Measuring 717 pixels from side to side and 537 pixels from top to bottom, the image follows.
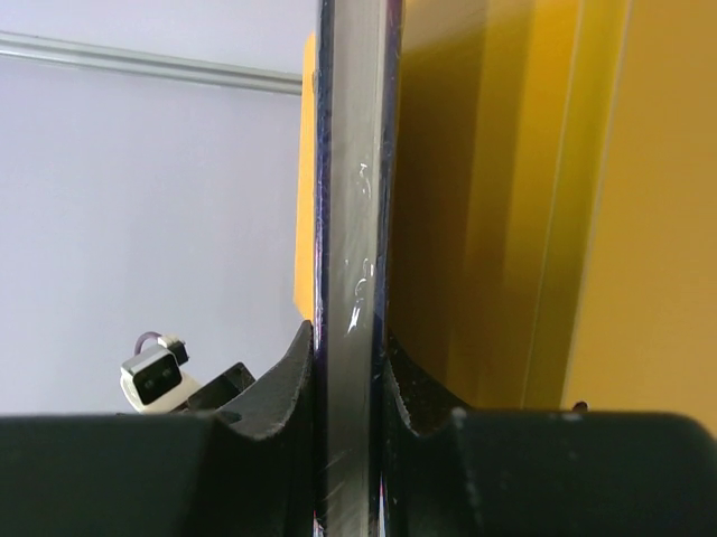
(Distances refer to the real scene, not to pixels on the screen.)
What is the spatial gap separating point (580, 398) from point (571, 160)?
68mm

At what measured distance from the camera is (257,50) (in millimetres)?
690

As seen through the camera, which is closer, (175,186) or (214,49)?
(214,49)

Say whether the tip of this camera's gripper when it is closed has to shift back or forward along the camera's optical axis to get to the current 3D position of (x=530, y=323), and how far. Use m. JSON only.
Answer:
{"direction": "back", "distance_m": 0.019}

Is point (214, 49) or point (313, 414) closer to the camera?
point (313, 414)

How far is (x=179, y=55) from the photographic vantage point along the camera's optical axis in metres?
0.698

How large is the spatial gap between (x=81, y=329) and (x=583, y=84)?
835mm

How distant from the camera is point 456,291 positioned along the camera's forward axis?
159mm

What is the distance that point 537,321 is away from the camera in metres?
0.128

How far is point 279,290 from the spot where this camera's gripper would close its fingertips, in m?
0.714

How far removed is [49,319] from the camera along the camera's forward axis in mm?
722

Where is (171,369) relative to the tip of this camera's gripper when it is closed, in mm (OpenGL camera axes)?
(-173, -74, -264)

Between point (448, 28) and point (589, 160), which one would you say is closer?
point (589, 160)

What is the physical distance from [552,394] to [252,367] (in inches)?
30.65

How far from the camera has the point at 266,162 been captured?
815 millimetres

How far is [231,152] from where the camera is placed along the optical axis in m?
0.792

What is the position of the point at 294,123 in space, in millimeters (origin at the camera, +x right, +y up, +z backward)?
(-117, 275, -824)

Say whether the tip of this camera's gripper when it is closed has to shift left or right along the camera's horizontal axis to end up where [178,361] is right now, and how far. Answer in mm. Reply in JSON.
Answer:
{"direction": "left", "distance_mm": 169}

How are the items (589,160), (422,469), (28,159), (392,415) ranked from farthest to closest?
(28,159), (589,160), (392,415), (422,469)

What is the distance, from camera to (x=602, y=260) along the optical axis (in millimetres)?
118

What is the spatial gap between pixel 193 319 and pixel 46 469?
32.24 inches

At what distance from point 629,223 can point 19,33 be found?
0.830 meters

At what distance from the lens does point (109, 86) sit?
0.718m

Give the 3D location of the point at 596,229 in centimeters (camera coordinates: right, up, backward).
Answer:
(6.3, 1.0, -11.5)

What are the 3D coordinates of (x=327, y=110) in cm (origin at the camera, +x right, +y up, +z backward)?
(-0.6, 3.3, -9.0)

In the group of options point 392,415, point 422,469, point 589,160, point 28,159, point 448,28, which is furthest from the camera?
point 28,159

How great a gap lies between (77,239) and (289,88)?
450mm
